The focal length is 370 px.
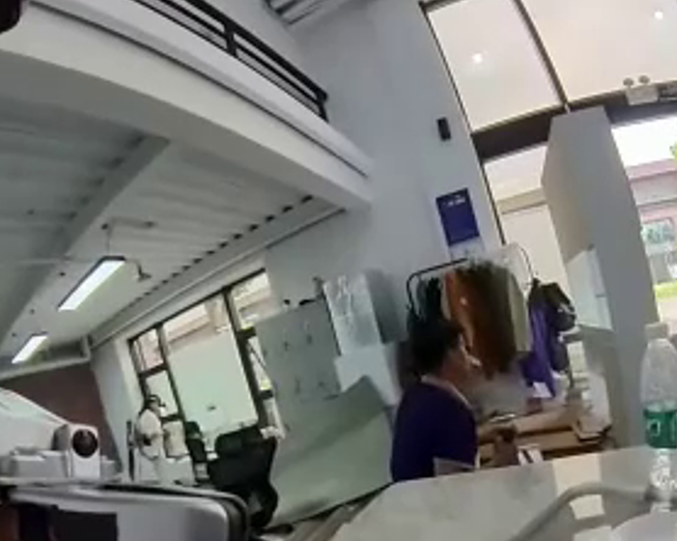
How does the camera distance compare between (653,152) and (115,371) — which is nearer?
(653,152)

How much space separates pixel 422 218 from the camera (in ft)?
11.240

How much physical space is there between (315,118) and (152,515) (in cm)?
302.7

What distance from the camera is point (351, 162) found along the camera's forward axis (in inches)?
136.96

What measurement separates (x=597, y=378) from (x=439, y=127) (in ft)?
8.450

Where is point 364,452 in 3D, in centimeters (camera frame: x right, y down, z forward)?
(18.9, 143.8, 269.4)

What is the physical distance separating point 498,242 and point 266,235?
2385mm

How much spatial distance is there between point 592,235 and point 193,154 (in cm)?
254.1

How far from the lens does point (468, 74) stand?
11.790ft

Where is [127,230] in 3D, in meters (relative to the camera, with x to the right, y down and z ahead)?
(-1.912, -0.450, 3.322)

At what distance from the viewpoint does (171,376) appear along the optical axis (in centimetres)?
518.0

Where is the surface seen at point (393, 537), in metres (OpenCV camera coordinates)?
(0.077, 0.391, 0.443)

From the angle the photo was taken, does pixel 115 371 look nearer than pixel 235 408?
No

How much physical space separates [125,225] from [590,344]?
377.7cm

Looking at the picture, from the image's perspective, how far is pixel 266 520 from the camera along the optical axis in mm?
2185

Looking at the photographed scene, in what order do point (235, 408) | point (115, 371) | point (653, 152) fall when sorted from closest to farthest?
point (653, 152), point (235, 408), point (115, 371)

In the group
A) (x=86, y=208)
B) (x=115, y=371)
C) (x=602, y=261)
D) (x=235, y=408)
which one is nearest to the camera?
(x=602, y=261)

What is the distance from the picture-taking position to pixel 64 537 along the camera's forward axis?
0.110 m

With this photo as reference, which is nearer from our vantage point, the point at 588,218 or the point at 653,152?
the point at 588,218

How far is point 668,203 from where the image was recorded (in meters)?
3.016

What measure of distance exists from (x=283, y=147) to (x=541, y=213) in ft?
7.607

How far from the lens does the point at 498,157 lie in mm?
3408

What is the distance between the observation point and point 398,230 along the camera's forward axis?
351.9 cm
